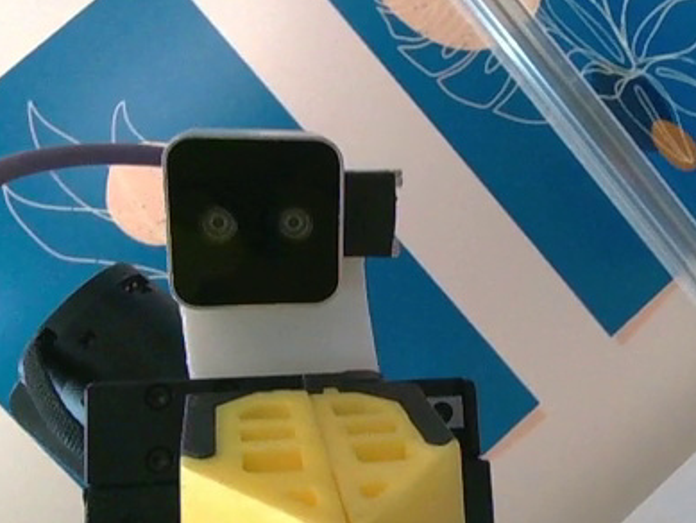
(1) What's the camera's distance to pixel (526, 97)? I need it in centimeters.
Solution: 75.8
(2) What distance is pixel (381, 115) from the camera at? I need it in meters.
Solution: 0.751
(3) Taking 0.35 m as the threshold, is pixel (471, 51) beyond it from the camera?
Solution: Yes.
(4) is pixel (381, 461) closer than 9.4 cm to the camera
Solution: No.
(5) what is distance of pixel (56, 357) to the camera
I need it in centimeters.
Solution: 24.0
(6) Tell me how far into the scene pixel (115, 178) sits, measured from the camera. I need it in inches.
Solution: 29.0
